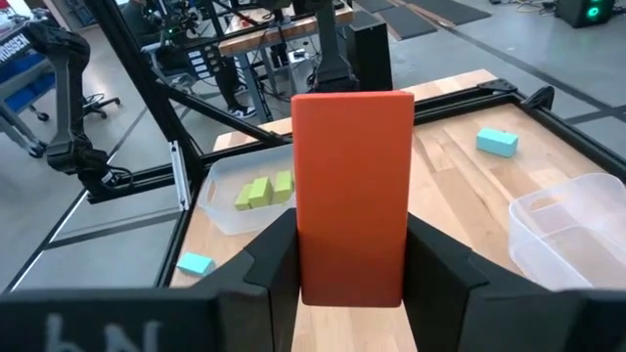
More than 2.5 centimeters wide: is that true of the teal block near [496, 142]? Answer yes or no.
Yes

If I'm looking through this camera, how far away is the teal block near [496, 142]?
Somewhere near 0.551 meters.

